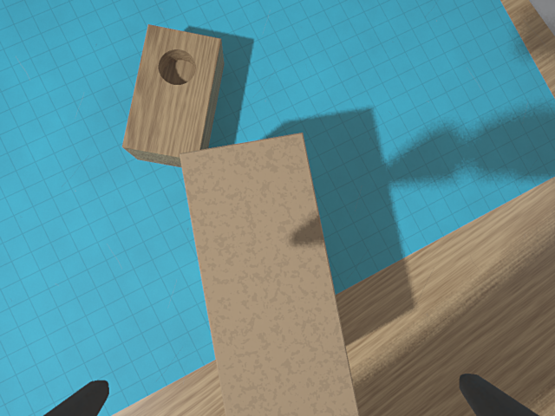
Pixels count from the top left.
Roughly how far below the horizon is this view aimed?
83 degrees
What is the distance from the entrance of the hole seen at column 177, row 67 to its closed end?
2 cm
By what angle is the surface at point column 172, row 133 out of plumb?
90 degrees
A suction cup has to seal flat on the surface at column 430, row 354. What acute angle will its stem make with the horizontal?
90 degrees
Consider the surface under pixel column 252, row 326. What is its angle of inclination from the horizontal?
0 degrees
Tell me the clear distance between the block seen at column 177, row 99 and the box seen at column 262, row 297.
1 cm
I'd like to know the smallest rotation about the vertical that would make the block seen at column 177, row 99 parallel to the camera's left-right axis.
80 degrees
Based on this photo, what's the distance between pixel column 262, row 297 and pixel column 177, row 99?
17 cm
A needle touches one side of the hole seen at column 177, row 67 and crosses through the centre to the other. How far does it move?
3 cm
